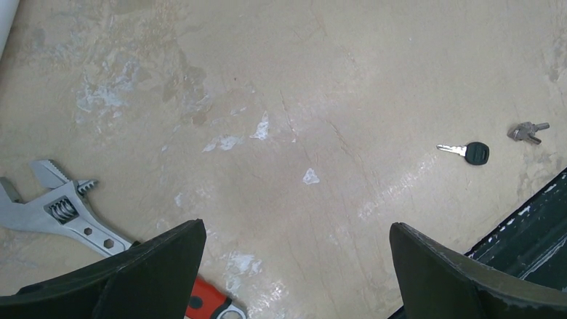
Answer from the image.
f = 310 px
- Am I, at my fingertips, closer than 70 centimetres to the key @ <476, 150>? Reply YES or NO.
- YES
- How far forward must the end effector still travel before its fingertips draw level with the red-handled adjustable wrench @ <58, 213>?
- About 79 millimetres
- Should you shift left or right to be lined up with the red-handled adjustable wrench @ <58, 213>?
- Left
